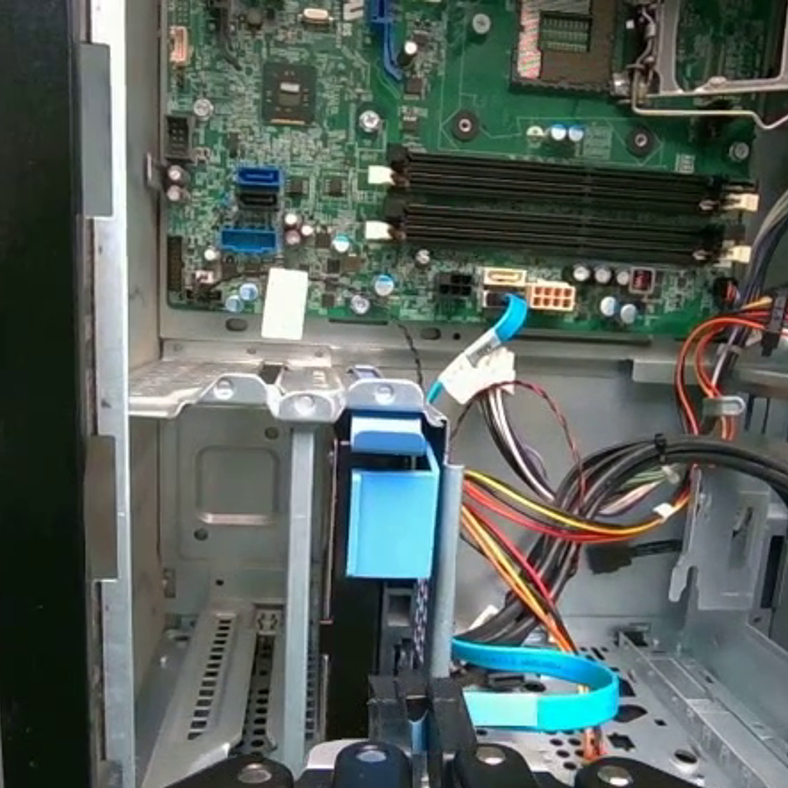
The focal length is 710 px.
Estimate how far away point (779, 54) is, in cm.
27.1
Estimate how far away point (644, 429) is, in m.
0.330
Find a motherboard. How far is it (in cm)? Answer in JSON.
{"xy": [434, 159], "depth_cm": 28.0}
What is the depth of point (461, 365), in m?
0.252
